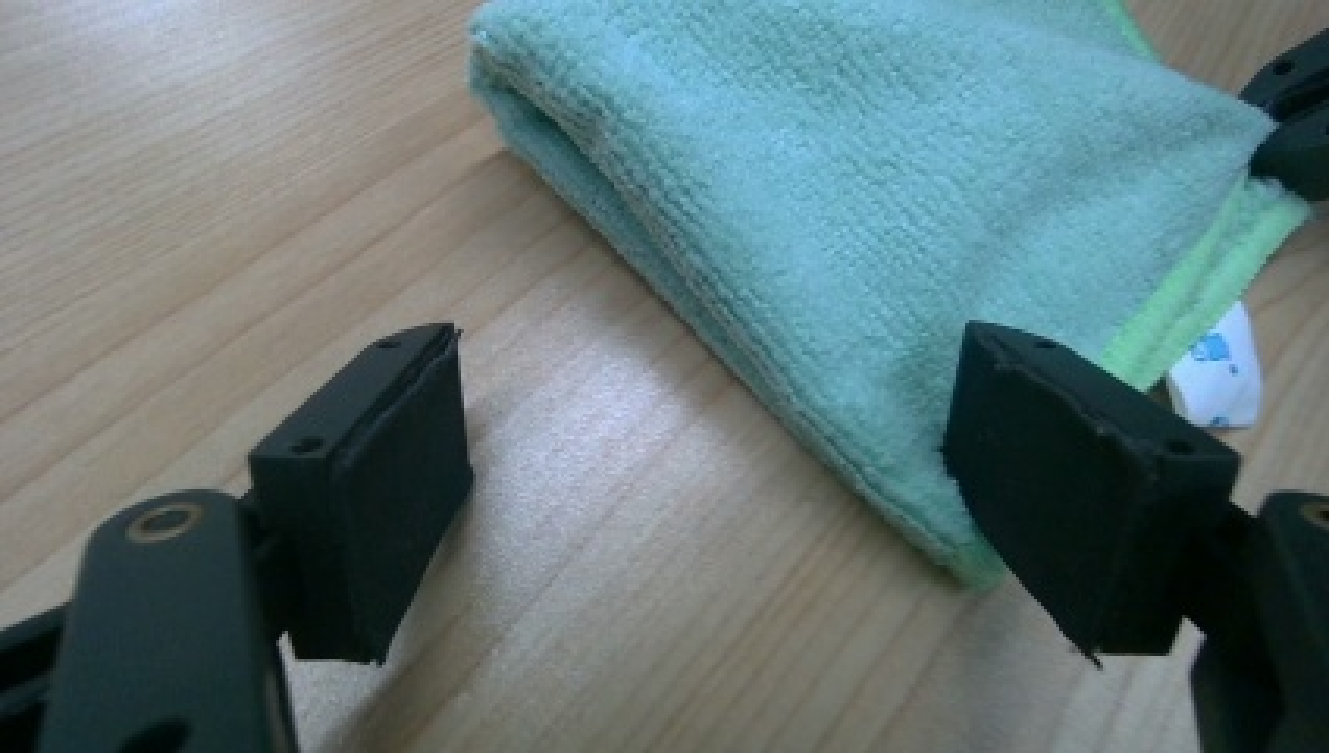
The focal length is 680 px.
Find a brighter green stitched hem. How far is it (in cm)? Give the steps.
Location: (1261, 214)
Opposite edges: (1182, 265), (1230, 305)
Size in pixels = √((1230 − 1182)² + (305 − 265)²) = 62 px
Physical size ≈ 1.0 cm
Depth = focal length × physical size / size in pixels = 680 × 1.0 / 62 = 11.0 cm
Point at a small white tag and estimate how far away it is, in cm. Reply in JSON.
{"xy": [1214, 387], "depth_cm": 10.3}
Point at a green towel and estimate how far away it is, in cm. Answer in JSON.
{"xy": [869, 170], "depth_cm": 10.3}
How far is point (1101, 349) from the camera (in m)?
0.103
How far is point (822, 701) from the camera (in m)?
0.094
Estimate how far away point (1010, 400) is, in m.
0.081
